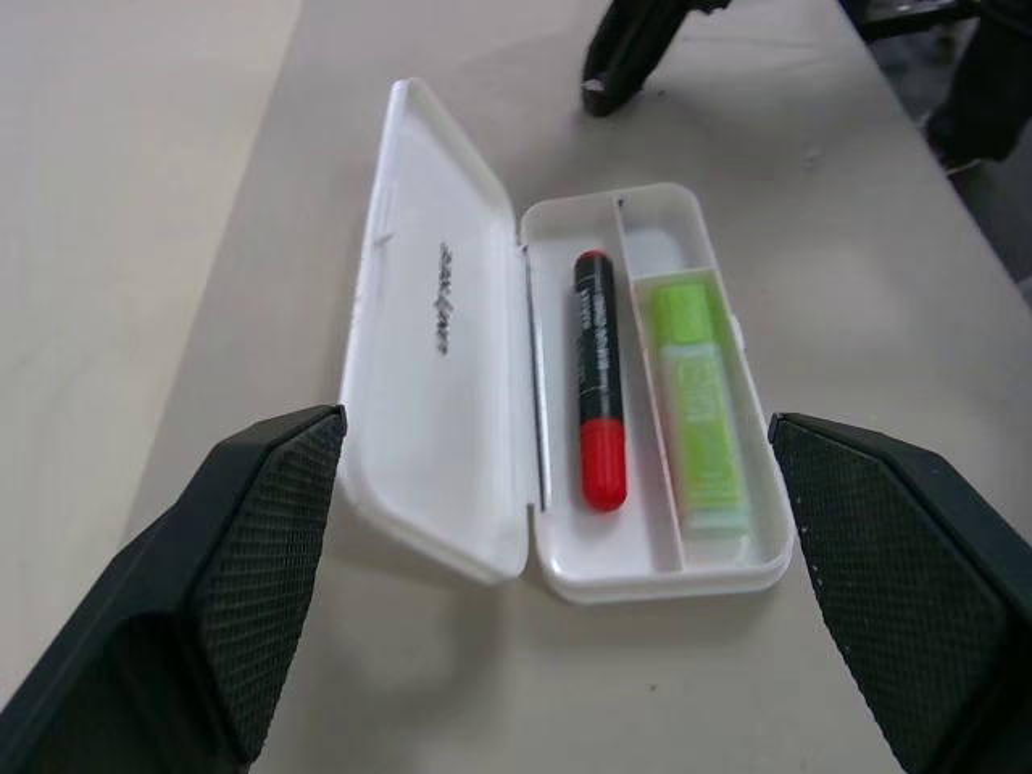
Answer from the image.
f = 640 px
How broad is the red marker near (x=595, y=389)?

0.016 m

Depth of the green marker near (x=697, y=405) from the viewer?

0.239 m

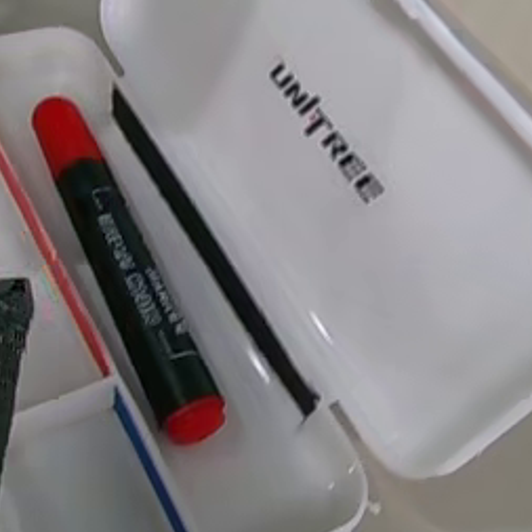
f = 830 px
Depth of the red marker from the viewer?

0.242 m

